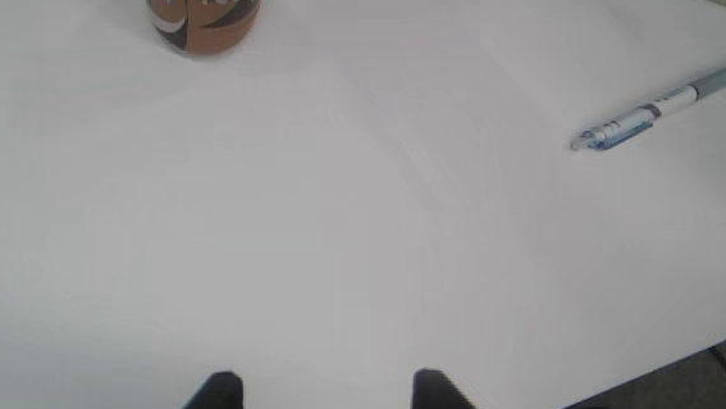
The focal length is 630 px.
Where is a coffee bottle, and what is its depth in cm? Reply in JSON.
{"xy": [208, 5], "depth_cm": 28.6}
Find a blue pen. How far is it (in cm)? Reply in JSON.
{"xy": [649, 110], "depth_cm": 38.8}
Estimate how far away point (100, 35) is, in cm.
32.7
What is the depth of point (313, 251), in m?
0.336
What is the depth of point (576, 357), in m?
0.363
